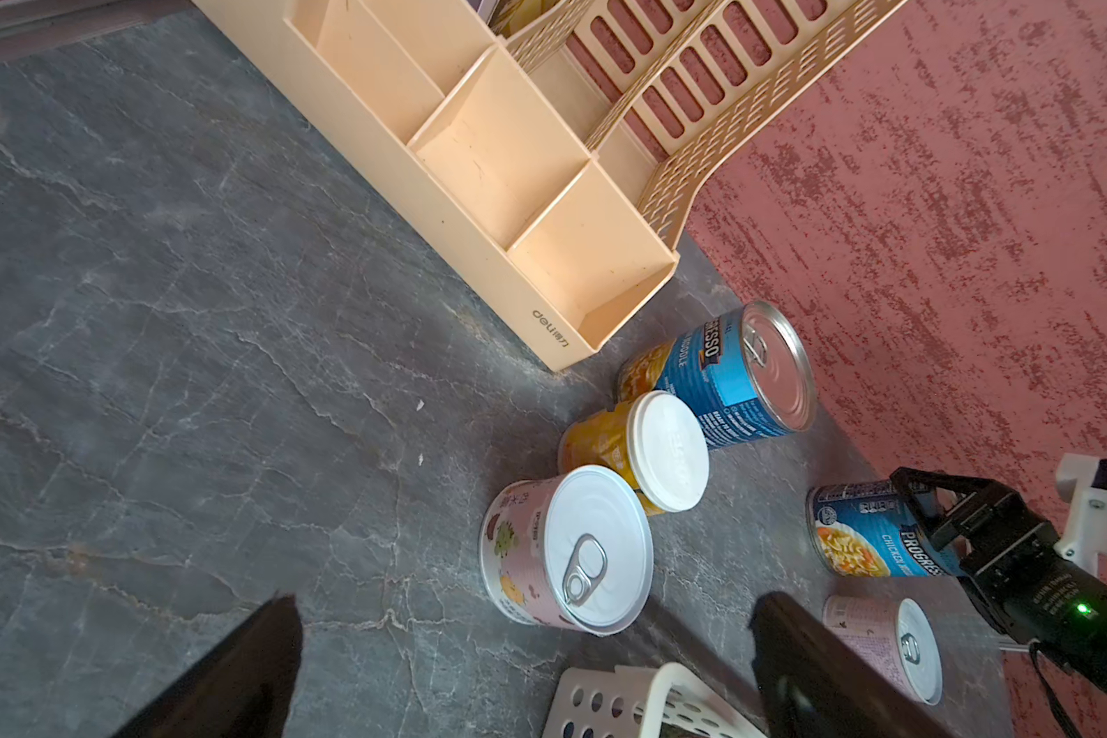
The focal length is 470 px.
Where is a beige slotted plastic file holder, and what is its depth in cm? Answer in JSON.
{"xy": [477, 126], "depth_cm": 30.4}
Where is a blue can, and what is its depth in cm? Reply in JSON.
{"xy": [737, 367], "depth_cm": 29.1}
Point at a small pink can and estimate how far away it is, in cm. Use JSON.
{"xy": [565, 533], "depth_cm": 23.1}
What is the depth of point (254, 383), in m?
0.226
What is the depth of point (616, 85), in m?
0.490
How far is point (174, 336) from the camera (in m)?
0.213
